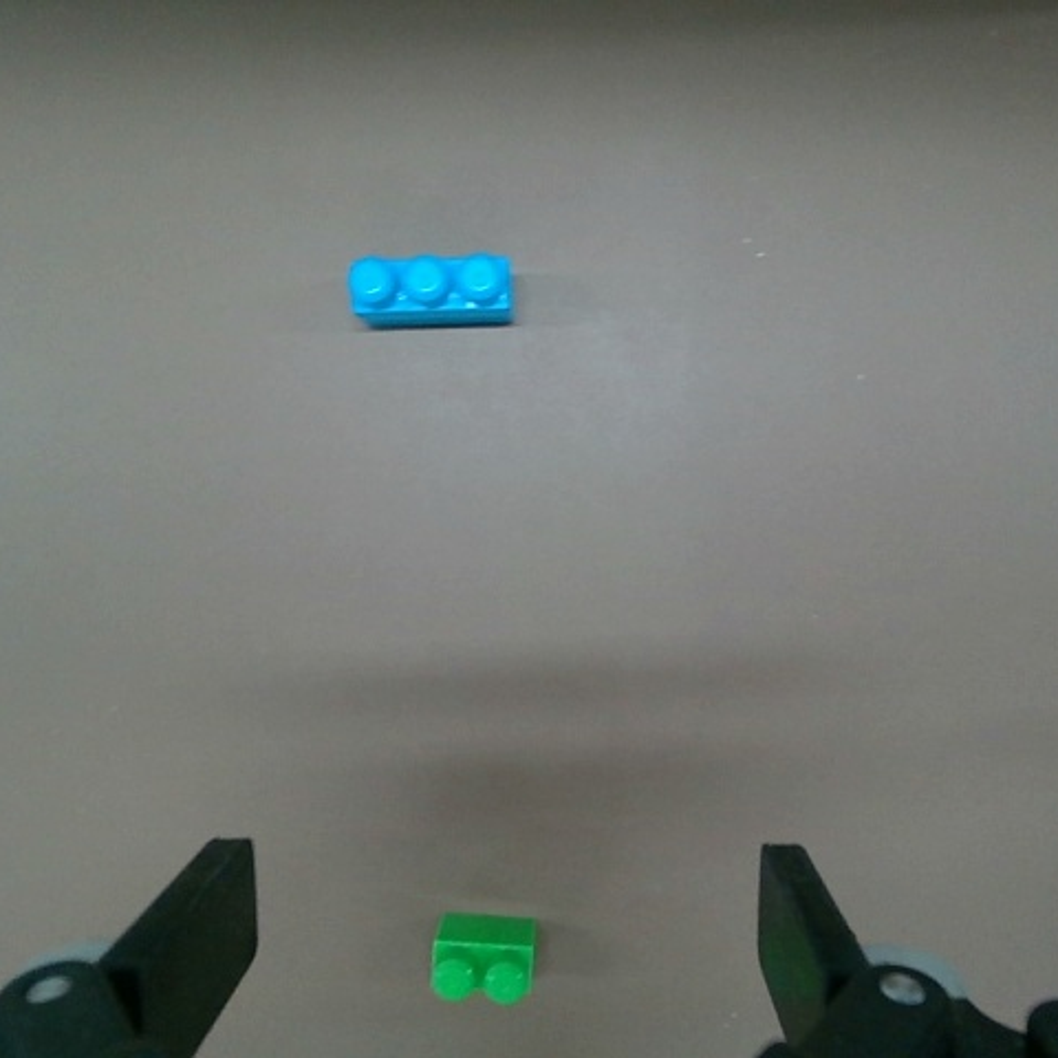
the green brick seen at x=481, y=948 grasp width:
6.3 cm
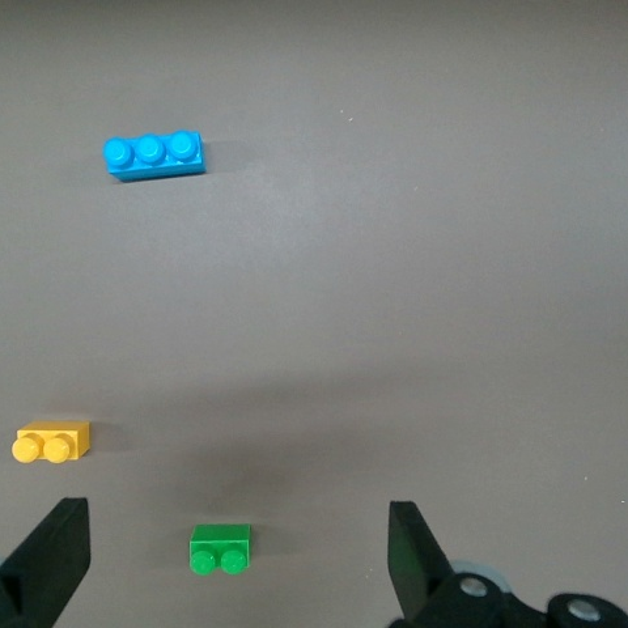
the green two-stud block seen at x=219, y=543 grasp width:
6.2 cm
